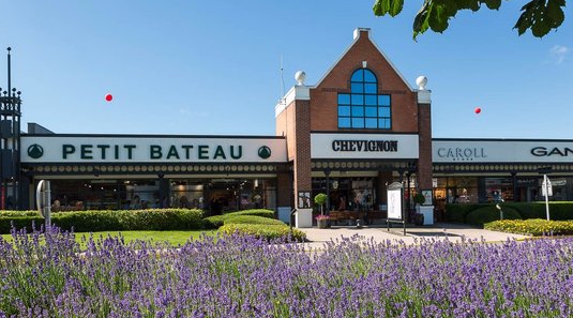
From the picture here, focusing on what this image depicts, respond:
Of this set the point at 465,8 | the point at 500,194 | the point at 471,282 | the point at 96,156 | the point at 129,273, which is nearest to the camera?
the point at 465,8

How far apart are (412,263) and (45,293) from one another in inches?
160

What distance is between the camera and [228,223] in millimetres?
18029

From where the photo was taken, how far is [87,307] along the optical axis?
149 inches

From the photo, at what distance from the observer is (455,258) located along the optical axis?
19.6 ft

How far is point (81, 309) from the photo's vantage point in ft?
12.3

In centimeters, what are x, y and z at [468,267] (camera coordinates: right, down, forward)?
(200, 120, 505)

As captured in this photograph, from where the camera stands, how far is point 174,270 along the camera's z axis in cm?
520

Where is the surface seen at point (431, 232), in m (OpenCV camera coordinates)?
(6.16, 3.20, 19.66)

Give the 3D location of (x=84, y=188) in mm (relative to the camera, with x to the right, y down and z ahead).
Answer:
(-11740, 1767, 26005)

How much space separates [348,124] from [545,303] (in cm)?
2238

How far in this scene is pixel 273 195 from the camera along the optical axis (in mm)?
27619

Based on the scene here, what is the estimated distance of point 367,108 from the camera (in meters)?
26.2

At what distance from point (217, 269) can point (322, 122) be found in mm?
20399

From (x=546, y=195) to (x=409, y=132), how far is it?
25.8 ft

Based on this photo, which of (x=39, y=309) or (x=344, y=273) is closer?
(x=39, y=309)

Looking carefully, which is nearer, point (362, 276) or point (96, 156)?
point (362, 276)

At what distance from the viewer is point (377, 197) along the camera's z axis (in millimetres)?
29223

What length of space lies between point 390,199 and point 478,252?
1306 cm

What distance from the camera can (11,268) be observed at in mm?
4917

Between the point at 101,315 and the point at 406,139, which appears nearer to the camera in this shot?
the point at 101,315

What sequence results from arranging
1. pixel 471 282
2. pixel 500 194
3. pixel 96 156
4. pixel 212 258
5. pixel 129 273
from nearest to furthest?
pixel 471 282 < pixel 129 273 < pixel 212 258 < pixel 96 156 < pixel 500 194

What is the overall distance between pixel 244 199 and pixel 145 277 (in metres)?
23.1
